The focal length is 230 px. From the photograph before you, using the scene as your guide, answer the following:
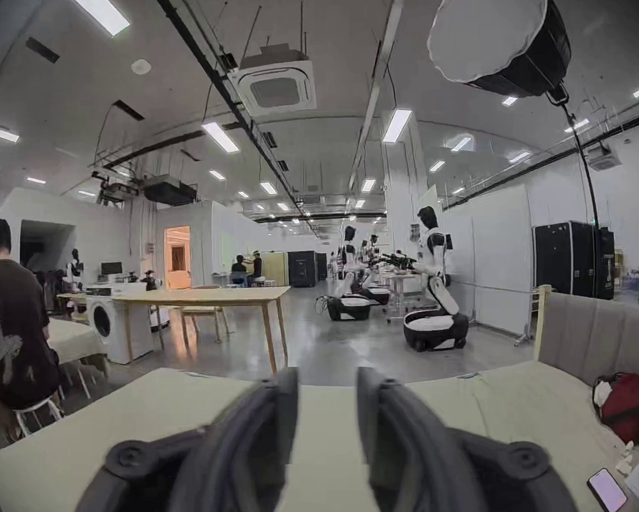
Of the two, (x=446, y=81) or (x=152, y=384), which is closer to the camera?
(x=152, y=384)

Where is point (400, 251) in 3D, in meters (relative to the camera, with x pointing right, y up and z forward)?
(0.798, 0.052, 2.198)

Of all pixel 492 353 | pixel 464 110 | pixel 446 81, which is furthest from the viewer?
pixel 464 110

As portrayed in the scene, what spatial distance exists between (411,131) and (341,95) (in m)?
2.203

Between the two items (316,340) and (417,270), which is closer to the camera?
(417,270)

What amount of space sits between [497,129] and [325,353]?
317.97 inches

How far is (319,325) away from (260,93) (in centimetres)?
352.1

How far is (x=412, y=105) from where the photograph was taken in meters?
4.986

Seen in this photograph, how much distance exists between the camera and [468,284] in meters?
2.871

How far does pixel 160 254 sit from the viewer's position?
6563mm

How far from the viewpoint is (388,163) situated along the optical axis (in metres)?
5.719

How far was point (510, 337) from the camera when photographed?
2.013 metres

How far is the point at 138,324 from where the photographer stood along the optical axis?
1.977 m

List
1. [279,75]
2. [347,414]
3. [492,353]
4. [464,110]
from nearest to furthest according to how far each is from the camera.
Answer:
1. [347,414]
2. [492,353]
3. [279,75]
4. [464,110]

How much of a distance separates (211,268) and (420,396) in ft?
22.118

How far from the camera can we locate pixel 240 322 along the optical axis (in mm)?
3897

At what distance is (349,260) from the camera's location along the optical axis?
3.640 metres

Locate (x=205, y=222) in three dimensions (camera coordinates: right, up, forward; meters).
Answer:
(-3.466, 1.043, 6.503)

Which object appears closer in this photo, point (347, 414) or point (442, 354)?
point (347, 414)

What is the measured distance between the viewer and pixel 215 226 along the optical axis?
671.1 cm

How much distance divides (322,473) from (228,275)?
6.774m

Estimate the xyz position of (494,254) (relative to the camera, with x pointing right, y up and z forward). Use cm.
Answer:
(218.1, 5.5, 234.9)

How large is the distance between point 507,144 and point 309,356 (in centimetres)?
899.4
